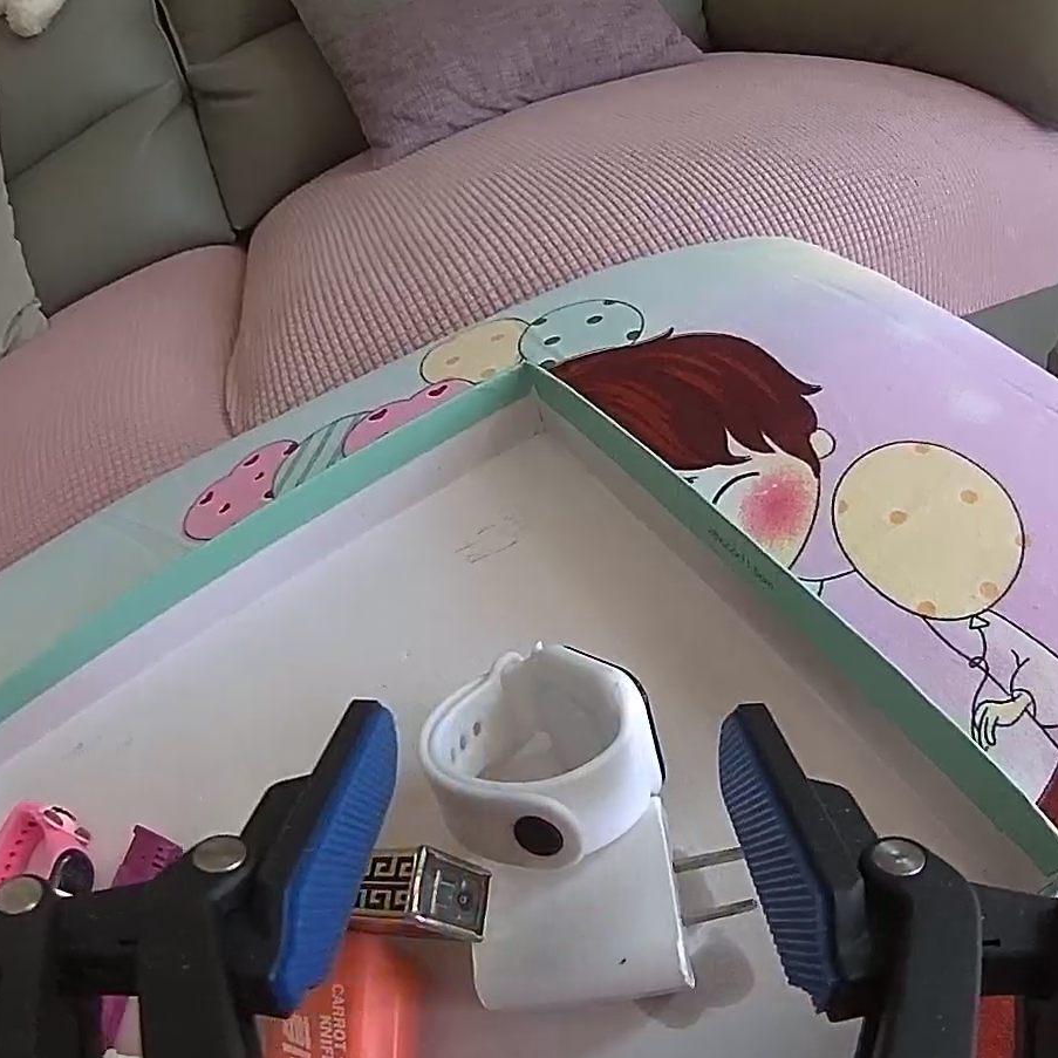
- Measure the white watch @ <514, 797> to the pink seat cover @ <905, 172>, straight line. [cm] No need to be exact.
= 53
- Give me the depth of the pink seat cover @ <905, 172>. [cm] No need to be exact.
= 45
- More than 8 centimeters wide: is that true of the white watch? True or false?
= False.
